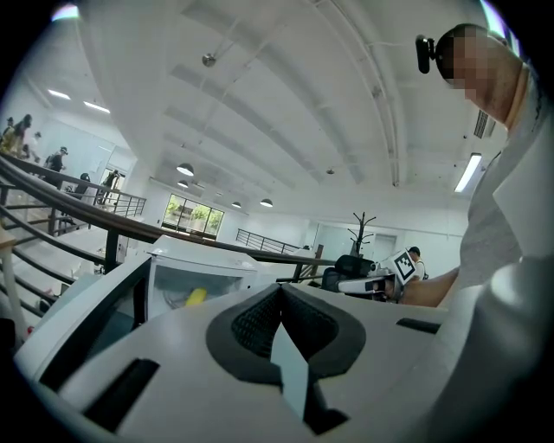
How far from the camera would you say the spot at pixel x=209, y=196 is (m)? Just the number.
5.84
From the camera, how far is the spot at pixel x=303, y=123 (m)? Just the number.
2.53
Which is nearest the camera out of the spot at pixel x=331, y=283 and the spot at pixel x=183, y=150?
spot at pixel x=331, y=283
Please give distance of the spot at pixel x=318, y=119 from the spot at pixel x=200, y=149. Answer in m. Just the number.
4.00
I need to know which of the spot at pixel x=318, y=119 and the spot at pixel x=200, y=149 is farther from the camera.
spot at pixel x=200, y=149
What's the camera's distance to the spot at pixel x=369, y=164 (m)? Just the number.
3.00
